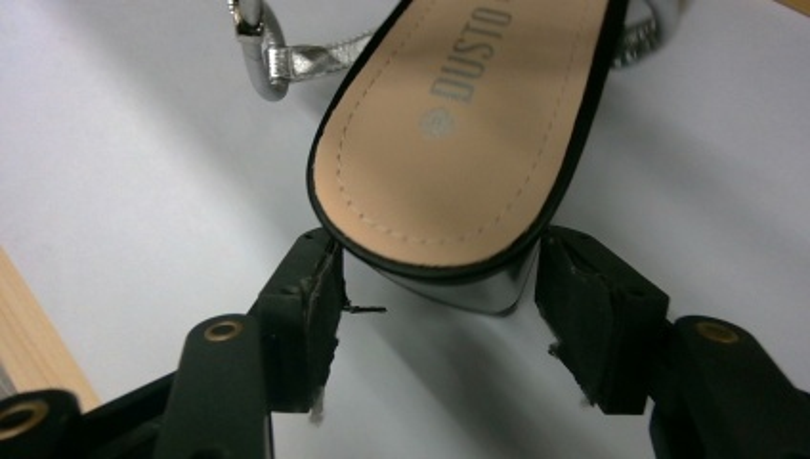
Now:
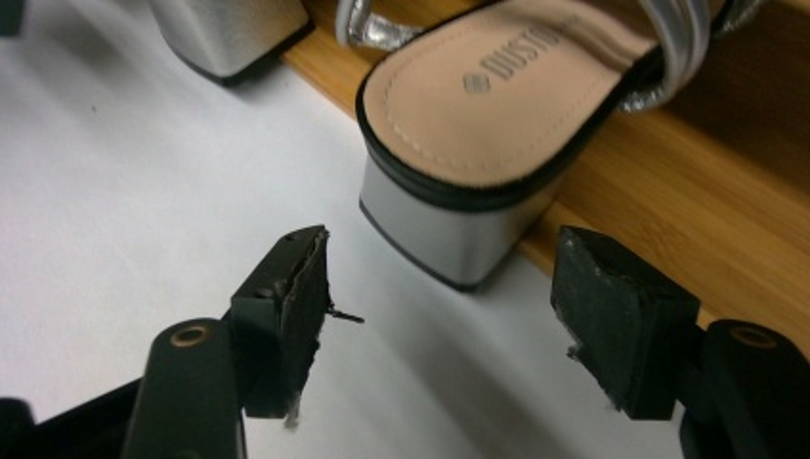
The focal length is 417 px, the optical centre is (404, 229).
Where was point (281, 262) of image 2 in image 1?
on the gripper
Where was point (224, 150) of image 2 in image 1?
out of view
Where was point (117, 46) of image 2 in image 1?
out of view
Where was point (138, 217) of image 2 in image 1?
out of view
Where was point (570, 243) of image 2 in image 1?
on the gripper
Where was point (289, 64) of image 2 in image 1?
out of view
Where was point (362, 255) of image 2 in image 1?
out of view
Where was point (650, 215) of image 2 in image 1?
out of view
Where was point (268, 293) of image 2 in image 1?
on the gripper
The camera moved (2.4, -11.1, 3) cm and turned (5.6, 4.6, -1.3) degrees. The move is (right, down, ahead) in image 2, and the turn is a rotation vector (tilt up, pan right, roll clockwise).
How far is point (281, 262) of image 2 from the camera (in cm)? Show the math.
Same point in image 1: it moves with the camera, so can't triangulate
Estimated depth ≈ 7.8 cm
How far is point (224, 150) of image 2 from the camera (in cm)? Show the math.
Same point in image 1: out of view, so can't triangulate
Estimated depth ≈ 17.2 cm
